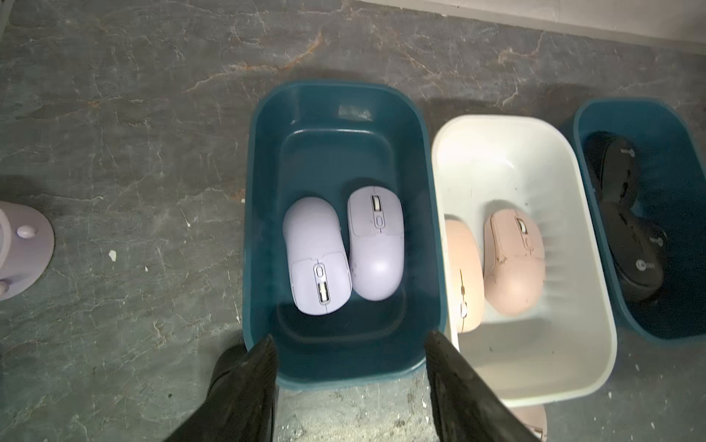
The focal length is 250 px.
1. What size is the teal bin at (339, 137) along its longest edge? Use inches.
I'd guess 9.8 in.
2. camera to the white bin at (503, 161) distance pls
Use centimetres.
The camera is 30.7 cm from the white bin at (503, 161).
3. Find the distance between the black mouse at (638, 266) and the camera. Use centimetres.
The depth is 24.3 cm.
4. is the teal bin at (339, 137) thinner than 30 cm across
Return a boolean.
True
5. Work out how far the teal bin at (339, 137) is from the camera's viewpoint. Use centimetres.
Roughly 29.2 cm.
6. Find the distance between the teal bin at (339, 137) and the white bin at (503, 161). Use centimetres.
Best guess: 20.6 cm.
